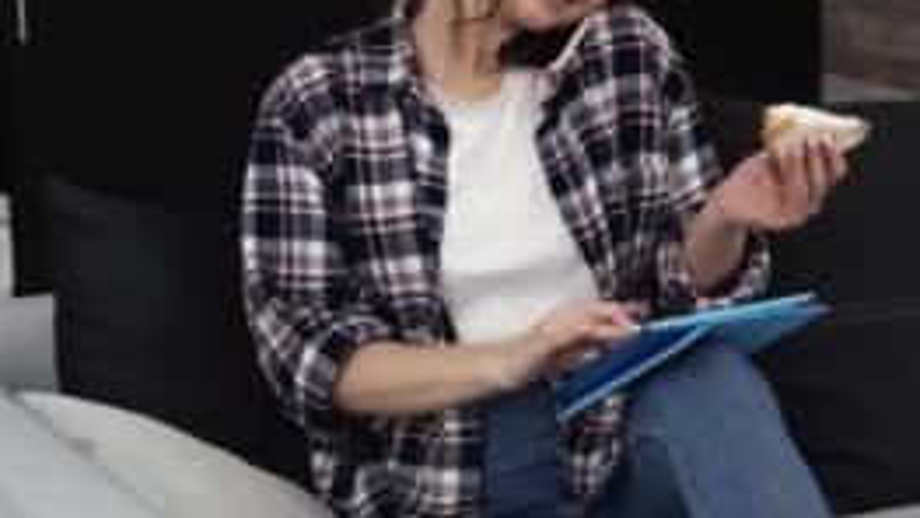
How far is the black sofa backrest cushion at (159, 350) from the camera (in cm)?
308.2
